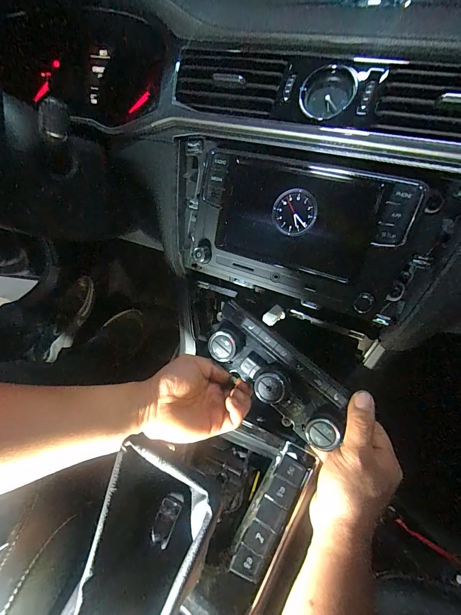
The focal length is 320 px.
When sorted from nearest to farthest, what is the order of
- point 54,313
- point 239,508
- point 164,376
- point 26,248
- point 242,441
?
point 164,376 < point 239,508 < point 242,441 < point 54,313 < point 26,248

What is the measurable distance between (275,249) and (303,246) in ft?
0.094

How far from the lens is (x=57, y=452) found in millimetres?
285

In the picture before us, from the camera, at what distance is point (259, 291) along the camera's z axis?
17.48 inches

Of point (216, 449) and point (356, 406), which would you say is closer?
point (356, 406)

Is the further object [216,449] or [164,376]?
[216,449]

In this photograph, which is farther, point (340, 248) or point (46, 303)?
point (46, 303)

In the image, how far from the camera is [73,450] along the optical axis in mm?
296

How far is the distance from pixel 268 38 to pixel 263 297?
0.279m

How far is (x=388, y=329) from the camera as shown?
12.43 inches

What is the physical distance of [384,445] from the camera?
0.330m

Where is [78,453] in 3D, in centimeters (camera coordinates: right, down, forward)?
(-14.5, 13.8, 30.1)

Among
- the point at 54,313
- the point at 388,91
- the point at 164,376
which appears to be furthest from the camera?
the point at 54,313

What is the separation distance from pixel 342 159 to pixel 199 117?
15.6 cm

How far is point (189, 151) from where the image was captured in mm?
362

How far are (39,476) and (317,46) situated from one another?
465 millimetres

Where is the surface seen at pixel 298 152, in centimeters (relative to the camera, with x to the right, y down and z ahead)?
(6.5, -14.8, 30.4)

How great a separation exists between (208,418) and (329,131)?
0.320 meters

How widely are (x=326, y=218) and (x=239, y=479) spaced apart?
0.341m

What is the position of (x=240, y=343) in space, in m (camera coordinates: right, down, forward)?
(0.012, 0.043, 0.374)

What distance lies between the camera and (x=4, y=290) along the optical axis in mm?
1367

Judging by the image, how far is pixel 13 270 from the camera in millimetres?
1041

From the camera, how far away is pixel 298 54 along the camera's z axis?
0.297m
